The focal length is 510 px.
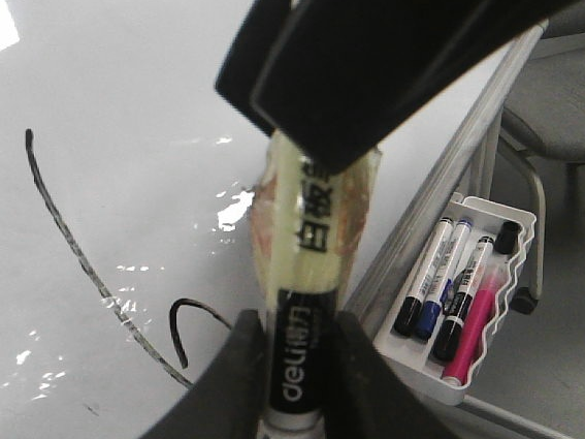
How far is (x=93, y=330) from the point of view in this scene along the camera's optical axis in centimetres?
17.3

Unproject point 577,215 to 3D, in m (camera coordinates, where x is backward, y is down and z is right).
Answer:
(-1.353, -0.011, 0.755)

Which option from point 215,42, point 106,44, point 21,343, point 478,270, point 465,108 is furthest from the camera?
point 478,270

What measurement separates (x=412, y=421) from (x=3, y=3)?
0.683 feet

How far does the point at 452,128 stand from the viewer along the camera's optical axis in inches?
13.72

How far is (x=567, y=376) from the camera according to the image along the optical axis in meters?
1.05

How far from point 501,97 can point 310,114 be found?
0.35 m

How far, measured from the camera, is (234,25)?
0.26 metres

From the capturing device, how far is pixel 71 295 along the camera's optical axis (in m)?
0.17

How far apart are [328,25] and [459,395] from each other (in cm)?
36.2

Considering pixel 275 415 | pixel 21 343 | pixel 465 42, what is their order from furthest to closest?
pixel 21 343, pixel 275 415, pixel 465 42

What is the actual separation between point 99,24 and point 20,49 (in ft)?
0.12

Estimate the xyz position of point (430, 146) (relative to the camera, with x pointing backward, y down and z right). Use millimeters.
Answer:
(-328, -48, 90)

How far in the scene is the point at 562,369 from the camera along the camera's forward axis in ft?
3.48

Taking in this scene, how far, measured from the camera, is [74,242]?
0.18 meters

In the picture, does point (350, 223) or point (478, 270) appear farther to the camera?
point (478, 270)

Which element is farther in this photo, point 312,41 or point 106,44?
point 106,44

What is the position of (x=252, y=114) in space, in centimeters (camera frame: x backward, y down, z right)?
(-10.6, -2.2, -0.8)

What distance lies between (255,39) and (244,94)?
0.01 m

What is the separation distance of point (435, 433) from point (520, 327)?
3.887 ft

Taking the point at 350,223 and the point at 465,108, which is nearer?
the point at 350,223

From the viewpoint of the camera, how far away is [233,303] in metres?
0.20

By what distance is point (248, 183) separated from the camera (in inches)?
9.08
